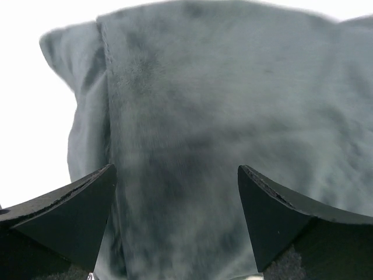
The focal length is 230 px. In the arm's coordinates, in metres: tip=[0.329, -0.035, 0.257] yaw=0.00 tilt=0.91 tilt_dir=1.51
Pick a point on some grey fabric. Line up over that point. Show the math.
Grey fabric: pixel (192, 117)
Spot straight below the gripper: (176, 164)
Error right in the picture ≈ 0.015 m
Error up in the picture ≈ 0.043 m
Picture right, in the arm's axes = (cos(yaw), sin(yaw)) = (cos(0.00), sin(0.00)) = (1.000, 0.000)
Picture up, in the arm's axes = (-sin(yaw), cos(yaw)) = (0.000, 1.000)
Move = error right * picture right + error up * picture up = 0.015 * (1.000, 0.000) + 0.043 * (0.000, 1.000) = (0.015, 0.043) m
Target = tip + move = (0.329, -0.035) + (0.015, 0.043) = (0.344, 0.008) m
Length of the move = sqrt(0.015^2 + 0.043^2) = 0.046 m
Lined up to begin with (within 0.02 m)? 0.046 >= 0.02, so no
